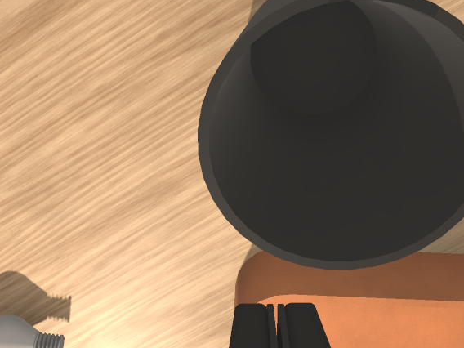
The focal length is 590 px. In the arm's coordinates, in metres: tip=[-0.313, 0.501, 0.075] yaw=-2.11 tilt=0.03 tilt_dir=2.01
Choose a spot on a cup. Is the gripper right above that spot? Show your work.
Cup: pixel (350, 125)
Spot straight below the gripper: (260, 131)
Offset right in the picture ~ 0.034 m
Offset up in the picture ~ 0.011 m
Picture right, in the arm's axes = (cos(yaw), sin(yaw)) = (cos(-2.11), sin(-2.11)) = (-0.513, -0.858)
Picture up, in the arm's axes = (-sin(yaw), cos(yaw)) = (0.858, -0.513)
Move = offset right * picture right + offset up * picture up = 0.034 * (-0.513, -0.858) + 0.011 * (0.858, -0.513) = (-0.008, -0.035) m
Target = tip + move = (-0.313, 0.501) + (-0.008, -0.035) = (-0.321, 0.466) m
Distance to move = sqrt((-0.008)**2 + (-0.035)**2) = 0.036 m
Lined up (within 0.02 m)? 0.036 >= 0.02, so no
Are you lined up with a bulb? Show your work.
Bulb: pixel (16, 335)
Spot straight below the gripper: (260, 131)
Offset right in the picture ~ -0.115 m
Offset up in the picture ~ -0.096 m
Picture right, in the arm's axes = (cos(yaw), sin(yaw)) = (cos(-2.11), sin(-2.11)) = (-0.513, -0.858)
Picture up, in the arm's axes = (-sin(yaw), cos(yaw)) = (0.858, -0.513)
Move = offset right * picture right + offset up * picture up = -0.115 * (-0.513, -0.858) + (-0.096) * (0.858, -0.513) = (-0.023, 0.148) m
Target = tip + move = (-0.313, 0.501) + (-0.023, 0.148) = (-0.336, 0.649) m
Distance to move = sqrt((-0.023)**2 + 0.148**2) = 0.150 m
Lined up (within 0.02 m)? 0.150 >= 0.02, so no
